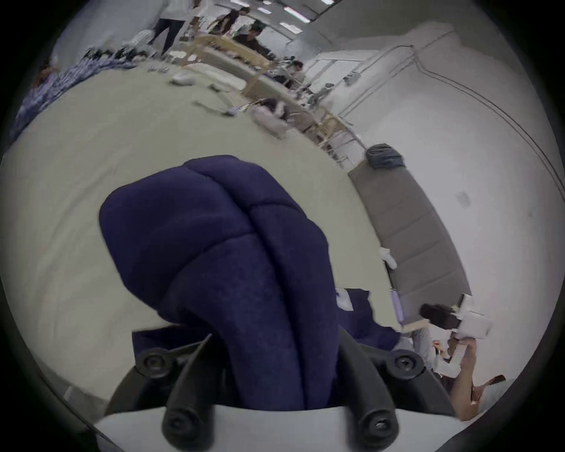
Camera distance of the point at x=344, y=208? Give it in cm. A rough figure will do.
about 74 cm

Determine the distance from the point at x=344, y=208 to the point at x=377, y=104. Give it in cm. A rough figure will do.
about 374 cm

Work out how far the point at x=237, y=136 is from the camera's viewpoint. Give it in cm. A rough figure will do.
about 47 cm

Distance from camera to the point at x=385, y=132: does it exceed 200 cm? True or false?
true

